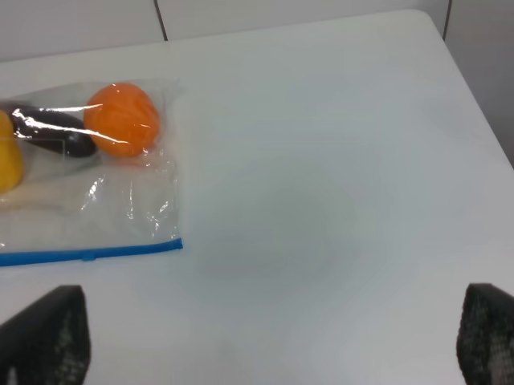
To line up with the bag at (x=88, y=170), the gripper must shift left.
The approach depth from the fingertips to the bag is about 38.3 cm.
